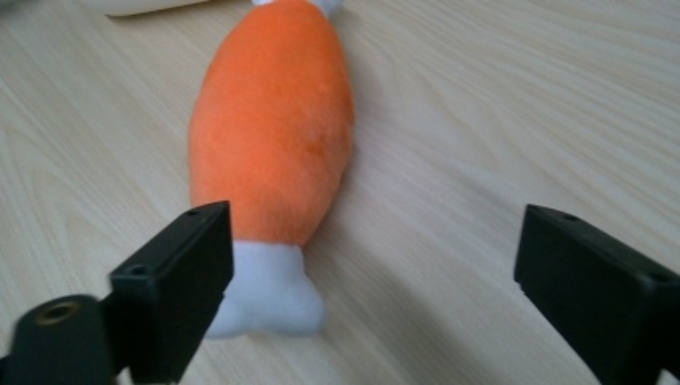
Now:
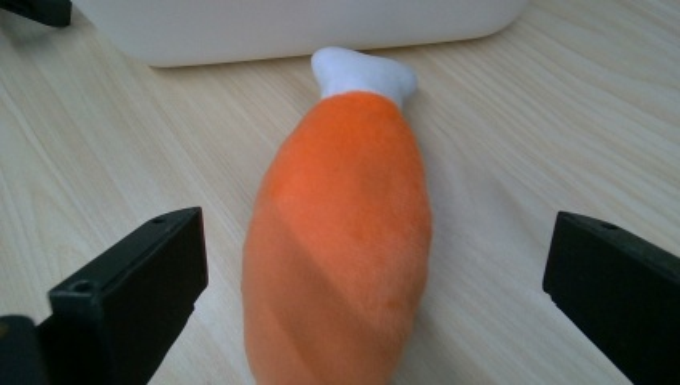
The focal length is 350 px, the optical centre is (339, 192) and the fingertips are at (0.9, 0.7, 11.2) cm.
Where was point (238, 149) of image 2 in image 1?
[192, 77]
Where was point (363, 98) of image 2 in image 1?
[286, 0]
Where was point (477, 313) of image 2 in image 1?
[404, 181]
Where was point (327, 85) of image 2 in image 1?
[259, 0]
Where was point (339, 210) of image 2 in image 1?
[261, 76]
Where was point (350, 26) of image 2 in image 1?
out of view
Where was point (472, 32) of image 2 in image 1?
out of view
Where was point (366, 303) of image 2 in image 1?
[286, 145]
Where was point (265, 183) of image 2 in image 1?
[205, 74]
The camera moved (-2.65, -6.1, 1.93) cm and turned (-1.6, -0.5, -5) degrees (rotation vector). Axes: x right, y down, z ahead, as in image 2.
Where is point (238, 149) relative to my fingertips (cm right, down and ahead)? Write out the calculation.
Same point in image 1: (192, 77)
Lens distortion: small
Without the rotation = (192, 77) rotated by (1.6, 0.5, 5) degrees = (205, 54)
Parallax in y = 54 − 149 = -95 px
Pixels from centre = 54 − 192 = -138 px
Depth = (focal length × move down − pixels from centre × move ahead) / parallax = (350 × (-6.1) − (-138) × 1.93) / (-95) = (-2135 − (-266.34)) / (-95) = -1868.66 / (-95) = 19.7 cm
Right of the camera = (x − centre x) × depth / focal length = (238 − 339) × 19.7 / 350 = -5.7 cm
Down from the camera = (y − centre y) × depth / focal length = (149 − 192) × 19.7 / 350 = -2.4 cm
Offset = (right, down, depth) − fingertips = (-5.7, -2.4, 19.7) − (0.9, 0.7, 11.2) = (-6.6, -3.1, 8.5) cm
Between the fingers? no
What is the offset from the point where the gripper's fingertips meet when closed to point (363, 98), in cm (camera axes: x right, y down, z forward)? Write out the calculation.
Same point in image 1: (286, 0)
Lens distortion: small
Without the rotation = (286, 0) rotated by (1.6, 0.5, 5) degrees = (306, -17)
Parallax in y = -17 − 98 = -115 px
Pixels from centre = -17 − 192 = -209 px
Depth = (focal length × move down − pixels from centre × move ahead) / parallax = (350 × (-6.1) − (-209) × 1.93) / (-115) = (-2135 − (-403.37)) / (-115) = -1731.63 / (-115) = 15.1 cm
Right of the camera = (x − centre x) × depth / focal length = (363 − 339) × 15.1 / 350 = 1.0 cm
Down from the camera = (y − centre y) × depth / focal length = (98 − 192) × 15.1 / 350 = -4.1 cm
Offset = (right, down, depth) − fingertips = (1.0, -4.1, 15.1) − (0.9, 0.7, 11.2) = (0.1, -4.8, 3.9) cm
Between the fingers? no
